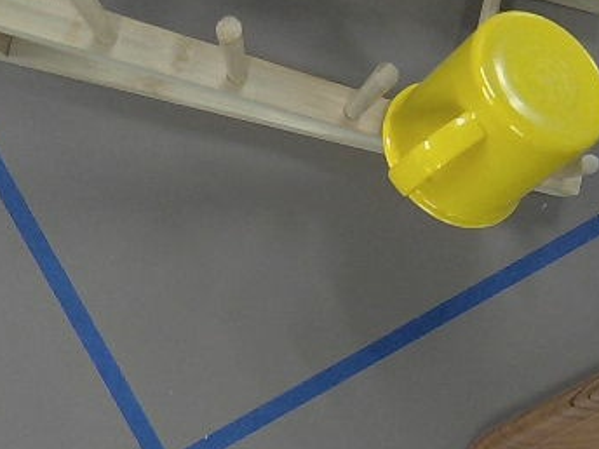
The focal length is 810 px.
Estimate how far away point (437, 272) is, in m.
0.425
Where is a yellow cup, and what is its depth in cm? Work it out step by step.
Pixel: (514, 107)
Edge pixels: (405, 196), (581, 48)
Span in pixels = sqrt((581 - 405)**2 + (196 - 48)**2) = 230 px
Physical span ~ 9.5 cm
Distance from the camera = focal length * physical span / span in pixels = 810 * 9.5 / 230 = 33.5 cm
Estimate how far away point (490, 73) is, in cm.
31.1
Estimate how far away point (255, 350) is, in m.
0.419
